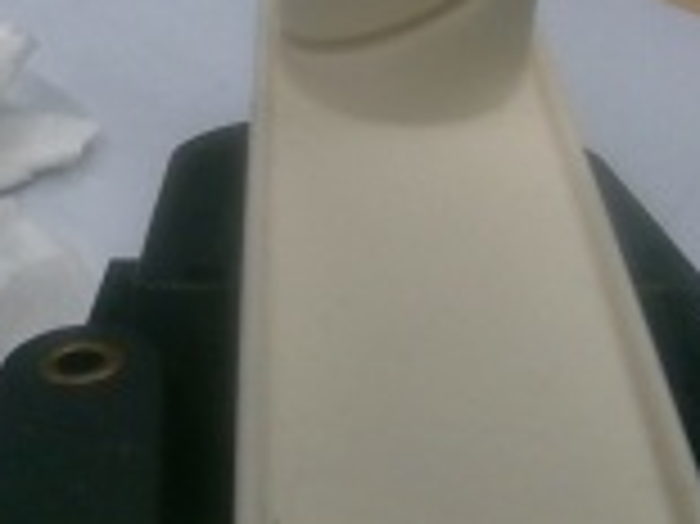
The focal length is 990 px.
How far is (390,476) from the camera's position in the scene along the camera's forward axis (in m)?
0.070

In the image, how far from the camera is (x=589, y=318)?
0.080 metres

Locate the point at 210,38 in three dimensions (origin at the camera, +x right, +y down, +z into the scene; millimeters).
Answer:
(-43, -68, 293)

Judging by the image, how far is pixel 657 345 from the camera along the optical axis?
0.081m

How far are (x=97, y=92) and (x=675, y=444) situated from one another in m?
0.224

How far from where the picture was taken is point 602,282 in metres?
0.083

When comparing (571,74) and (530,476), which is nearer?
(530,476)

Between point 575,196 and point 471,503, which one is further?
point 575,196

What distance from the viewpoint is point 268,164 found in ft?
0.304

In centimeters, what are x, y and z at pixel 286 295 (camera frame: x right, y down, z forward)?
(-0.5, 0.3, 8.1)

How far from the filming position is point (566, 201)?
0.294 feet

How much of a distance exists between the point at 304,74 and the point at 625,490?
0.180ft

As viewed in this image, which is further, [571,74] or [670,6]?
[670,6]

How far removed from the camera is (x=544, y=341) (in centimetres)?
7.8

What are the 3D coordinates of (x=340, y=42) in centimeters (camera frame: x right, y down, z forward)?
(-0.1, -2.3, 10.0)

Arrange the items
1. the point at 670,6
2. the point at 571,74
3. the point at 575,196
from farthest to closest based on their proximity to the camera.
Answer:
1. the point at 670,6
2. the point at 571,74
3. the point at 575,196

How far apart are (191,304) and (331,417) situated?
0.054 ft

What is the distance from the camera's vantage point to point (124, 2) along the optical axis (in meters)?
0.301

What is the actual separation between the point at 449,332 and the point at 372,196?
0.017 metres

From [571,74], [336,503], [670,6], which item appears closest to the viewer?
[336,503]

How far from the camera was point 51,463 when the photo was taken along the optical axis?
0.063 metres

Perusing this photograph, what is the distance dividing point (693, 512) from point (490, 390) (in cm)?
1.6

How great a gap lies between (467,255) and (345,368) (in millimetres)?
16
